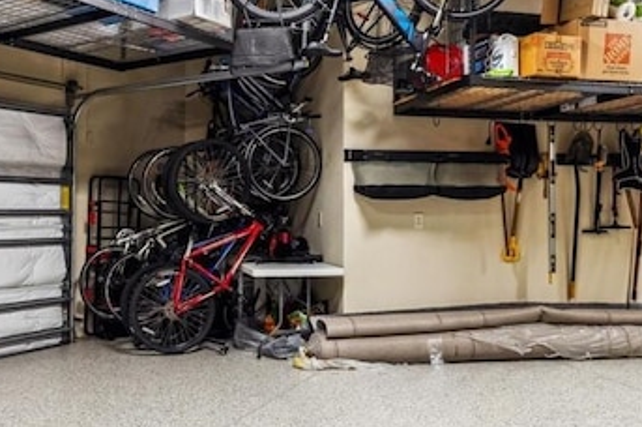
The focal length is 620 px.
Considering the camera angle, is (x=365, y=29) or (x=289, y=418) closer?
(x=289, y=418)

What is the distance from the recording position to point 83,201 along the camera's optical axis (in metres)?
5.38

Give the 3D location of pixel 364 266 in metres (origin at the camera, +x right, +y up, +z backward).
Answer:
(0.34, -0.45, -5.38)

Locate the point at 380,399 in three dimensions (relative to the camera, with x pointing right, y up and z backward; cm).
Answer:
(34, -113, -389)

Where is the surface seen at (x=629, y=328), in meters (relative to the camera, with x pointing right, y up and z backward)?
(2.40, -0.92, -5.43)

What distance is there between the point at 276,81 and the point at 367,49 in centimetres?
88

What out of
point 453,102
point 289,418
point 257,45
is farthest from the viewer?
point 453,102

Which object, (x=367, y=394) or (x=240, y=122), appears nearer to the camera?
(x=367, y=394)

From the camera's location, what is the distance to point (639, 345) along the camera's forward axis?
17.6ft

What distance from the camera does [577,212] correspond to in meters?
5.97

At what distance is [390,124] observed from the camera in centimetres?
552

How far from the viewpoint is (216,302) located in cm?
528

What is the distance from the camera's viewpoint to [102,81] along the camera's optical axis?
218 inches

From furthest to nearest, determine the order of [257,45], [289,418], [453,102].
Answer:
1. [453,102]
2. [257,45]
3. [289,418]

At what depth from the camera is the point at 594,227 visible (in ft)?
19.8

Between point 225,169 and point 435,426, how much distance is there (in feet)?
9.28

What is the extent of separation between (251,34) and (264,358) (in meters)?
2.45

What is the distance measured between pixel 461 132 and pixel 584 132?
3.81 ft

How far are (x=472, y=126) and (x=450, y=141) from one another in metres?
0.27

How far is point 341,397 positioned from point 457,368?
4.32 feet

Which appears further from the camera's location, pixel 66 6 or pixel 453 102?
pixel 453 102

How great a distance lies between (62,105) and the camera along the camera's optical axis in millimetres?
5159

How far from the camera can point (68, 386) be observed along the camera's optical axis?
12.5ft
